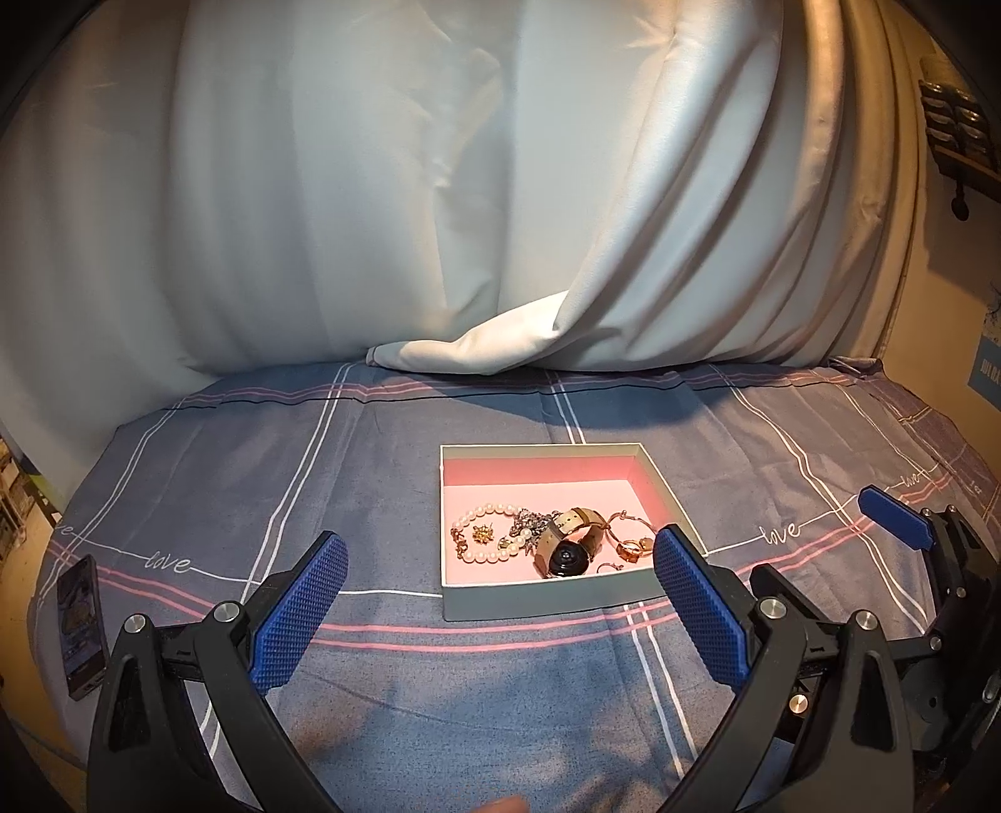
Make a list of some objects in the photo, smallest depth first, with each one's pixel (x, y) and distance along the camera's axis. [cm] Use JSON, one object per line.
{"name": "wristwatch", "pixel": [555, 555], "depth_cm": 29.9}
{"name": "pearl bracelet", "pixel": [507, 548], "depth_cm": 30.7}
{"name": "gold bracelet", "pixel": [630, 551], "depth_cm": 31.2}
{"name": "pink jewelry box", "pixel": [607, 479], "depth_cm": 39.3}

